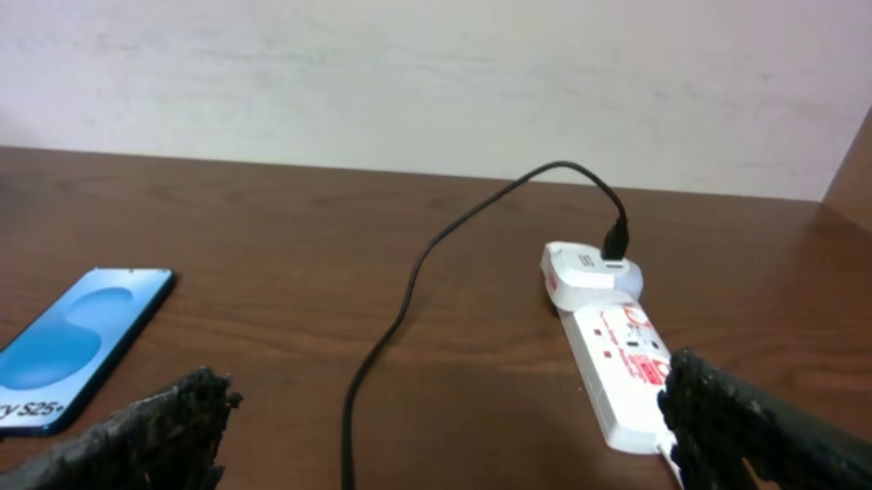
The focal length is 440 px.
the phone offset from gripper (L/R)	left: 0.248 metres
